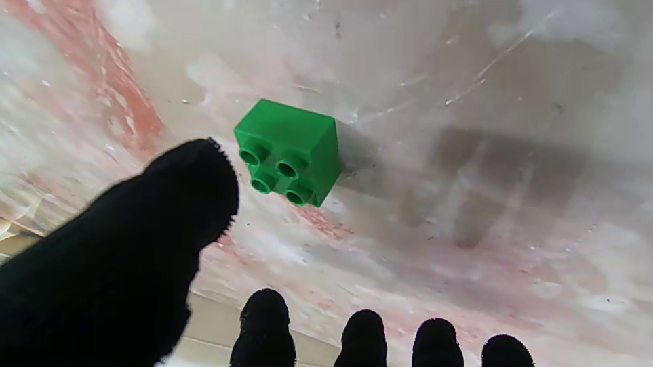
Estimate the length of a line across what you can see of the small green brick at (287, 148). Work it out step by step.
True span ≈ 3.4 cm
Edge pixels: (276, 192), (298, 108)
Span in the image = √((298 − 276)² + (192 − 108)²) = 87 px
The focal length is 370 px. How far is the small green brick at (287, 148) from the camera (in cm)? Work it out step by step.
Depth = focal length × true span / span in the image = 370 × 3.4 / 87 = 14.5 cm
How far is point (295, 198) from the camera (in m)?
0.153
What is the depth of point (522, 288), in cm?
17.8
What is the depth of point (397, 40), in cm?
10.6
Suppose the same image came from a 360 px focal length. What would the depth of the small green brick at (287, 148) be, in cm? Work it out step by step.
Depth = focal length × true span / span in the image = 360 × 3.4 / 87 = 14.1 cm
